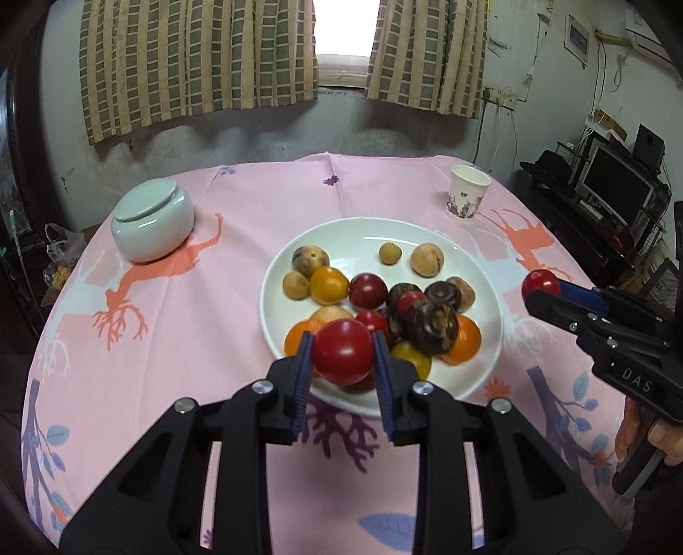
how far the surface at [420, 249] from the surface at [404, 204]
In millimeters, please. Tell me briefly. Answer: The distance of the surface at [420, 249] from the surface at [404, 204] is about 155 mm.
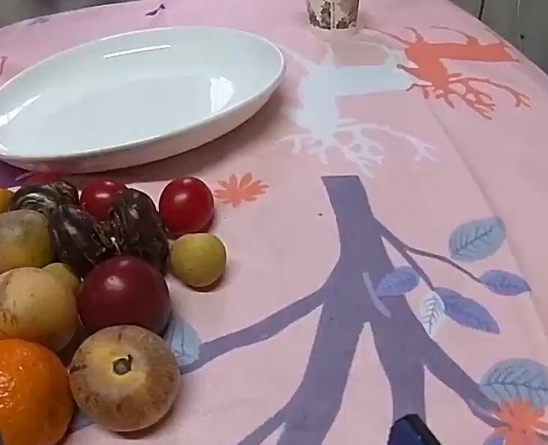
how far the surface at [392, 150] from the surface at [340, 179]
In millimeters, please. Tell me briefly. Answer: The distance of the surface at [392, 150] from the surface at [340, 179] is about 52 mm.
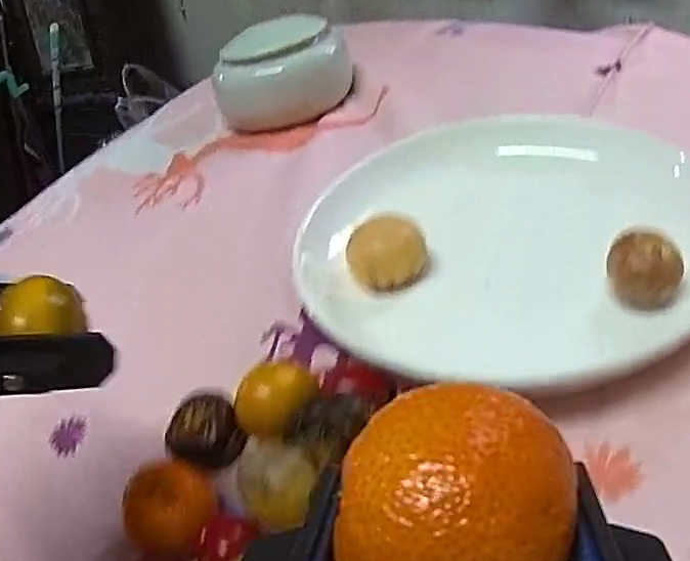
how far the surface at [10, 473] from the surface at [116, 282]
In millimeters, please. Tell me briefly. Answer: The distance of the surface at [10, 473] from the surface at [116, 282] is about 166 mm.
